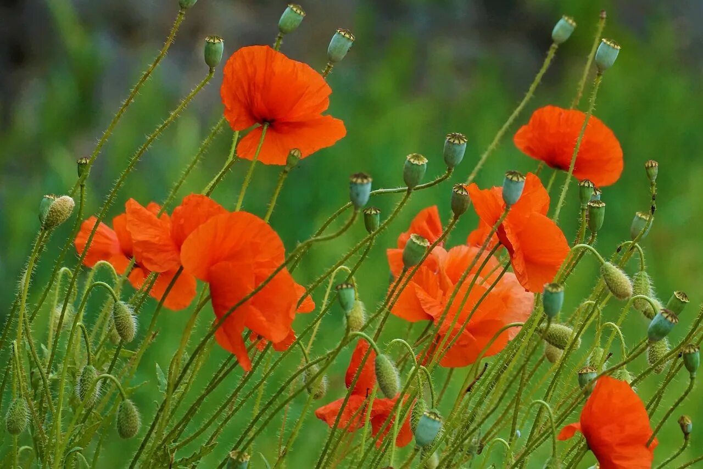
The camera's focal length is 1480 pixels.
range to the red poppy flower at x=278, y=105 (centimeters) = 69.4
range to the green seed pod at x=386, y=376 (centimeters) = 61.7
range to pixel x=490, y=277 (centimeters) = 75.0
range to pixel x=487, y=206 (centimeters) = 67.9
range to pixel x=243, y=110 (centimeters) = 69.1
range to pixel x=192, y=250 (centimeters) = 60.8
